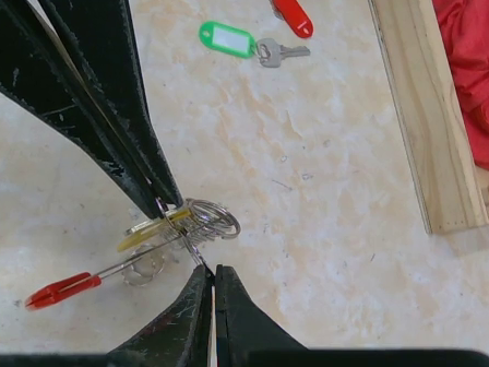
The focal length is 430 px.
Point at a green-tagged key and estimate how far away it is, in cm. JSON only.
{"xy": [222, 37], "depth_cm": 33.8}
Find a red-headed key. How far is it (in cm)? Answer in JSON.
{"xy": [285, 1], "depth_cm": 36.4}
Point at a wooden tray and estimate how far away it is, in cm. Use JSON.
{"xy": [462, 196], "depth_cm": 35.7}
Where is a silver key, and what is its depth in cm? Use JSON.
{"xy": [270, 52], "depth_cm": 35.5}
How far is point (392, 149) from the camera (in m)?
0.40
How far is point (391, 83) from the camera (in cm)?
40.4
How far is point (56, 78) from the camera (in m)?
0.09
